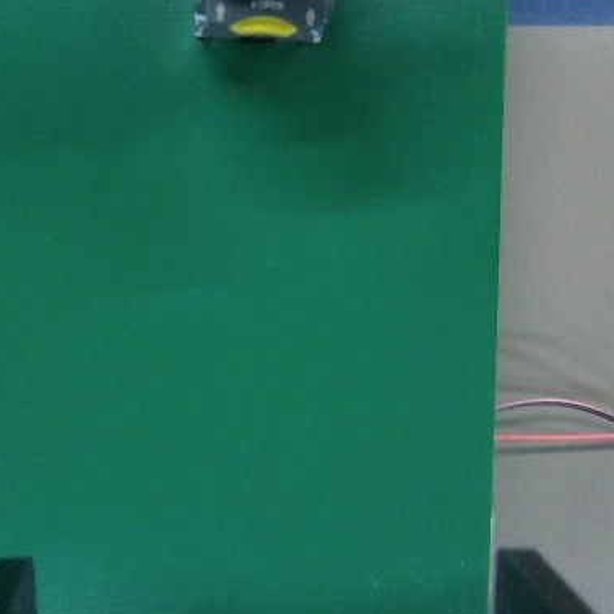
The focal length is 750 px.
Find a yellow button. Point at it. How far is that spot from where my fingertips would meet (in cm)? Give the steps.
Where the fingertips would meet: at (261, 570), depth ≈ 16.0 cm
Yellow button: at (257, 25), depth ≈ 16.5 cm
Forward = object depth - fingertip depth = 16.5 - 16.0 = 0.5 cm
Right of the fingertips ≈ -0.1 cm
Down from the fingertips ≈ -11.8 cm
Distance = sqrt(forward^2 + right^2 + down^2) = sqrt(0.5^2 + (-0.1)^2 + (-11.8)^2) = 11.8 cm
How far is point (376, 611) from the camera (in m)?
0.20
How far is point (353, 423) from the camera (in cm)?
19.4
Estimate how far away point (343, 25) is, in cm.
18.0
